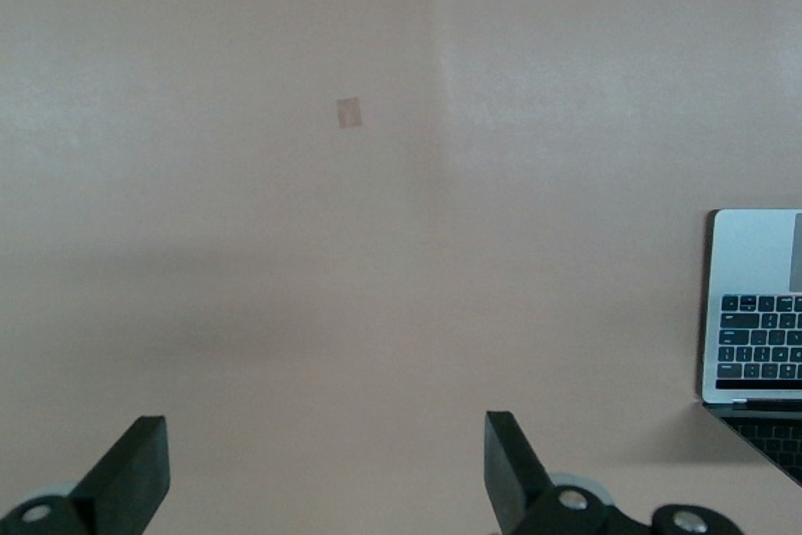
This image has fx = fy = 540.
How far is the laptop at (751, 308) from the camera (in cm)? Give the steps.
Real size ≈ 23.1 cm
Endpoints: (751, 209), (751, 444)
Size in the image = 444 - 209 = 235 px
Depth = focal length * real size / size in the image = 540 * 23.1 / 235 = 53.1 cm
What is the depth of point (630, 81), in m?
0.543
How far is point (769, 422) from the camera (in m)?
0.544
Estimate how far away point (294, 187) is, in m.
0.559
